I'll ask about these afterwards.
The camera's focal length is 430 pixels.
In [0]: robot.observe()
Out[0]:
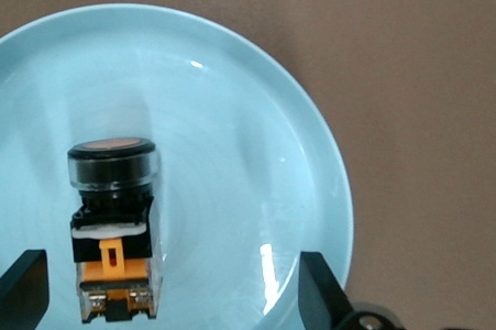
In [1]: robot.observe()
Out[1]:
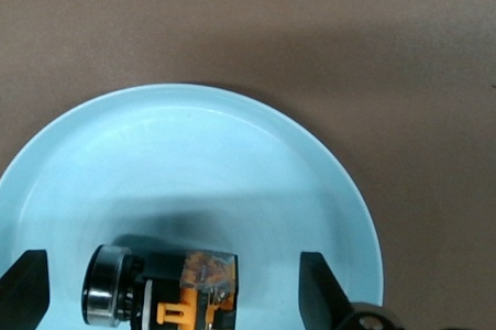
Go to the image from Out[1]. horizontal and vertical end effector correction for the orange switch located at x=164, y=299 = left 0.5 centimeters; down 1.7 centimeters
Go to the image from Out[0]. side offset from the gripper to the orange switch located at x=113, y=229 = left 2.2 centimeters
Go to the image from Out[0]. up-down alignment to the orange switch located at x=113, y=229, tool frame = up 2.0 centimeters
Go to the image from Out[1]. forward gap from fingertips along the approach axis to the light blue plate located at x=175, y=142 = 3.8 centimeters
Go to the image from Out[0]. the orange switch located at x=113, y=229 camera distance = 15.7 centimeters
